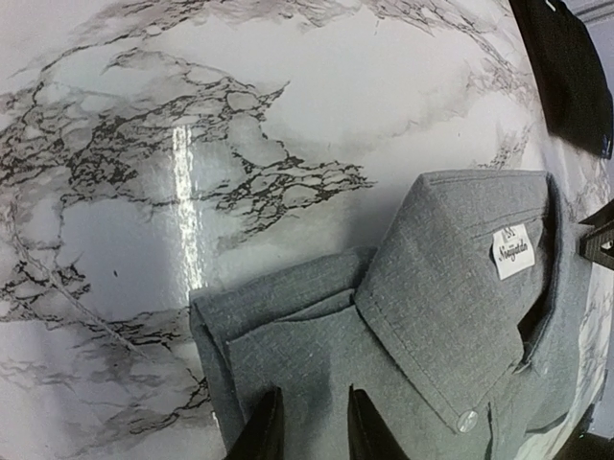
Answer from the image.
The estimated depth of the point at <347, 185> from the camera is 13.7 cm.
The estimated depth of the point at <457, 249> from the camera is 11.1 cm.
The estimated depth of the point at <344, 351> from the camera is 11.1 cm.
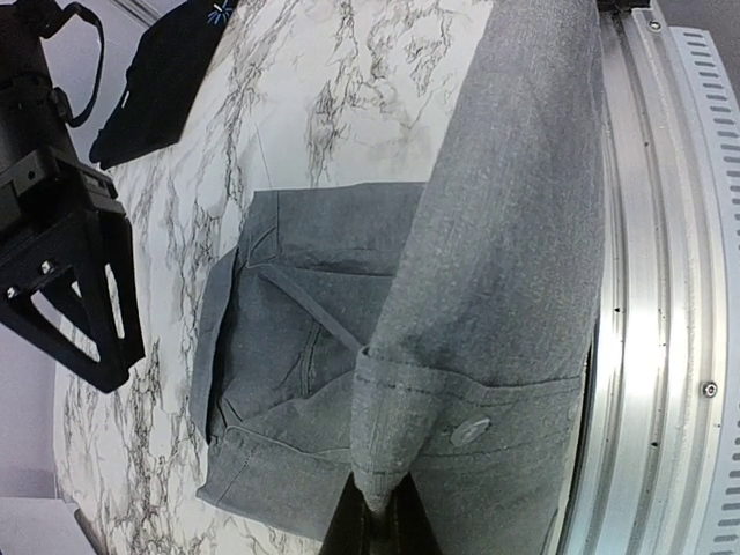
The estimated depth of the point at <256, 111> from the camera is 36.5 cm.
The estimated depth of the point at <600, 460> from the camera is 18.6 cm.
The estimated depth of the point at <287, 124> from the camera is 33.9 cm.
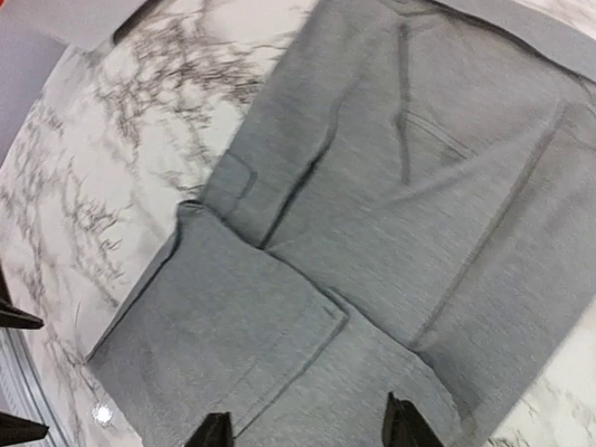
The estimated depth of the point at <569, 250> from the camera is 18.2 cm.
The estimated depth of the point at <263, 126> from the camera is 27.3 cm.
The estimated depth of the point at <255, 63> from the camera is 31.3 cm.
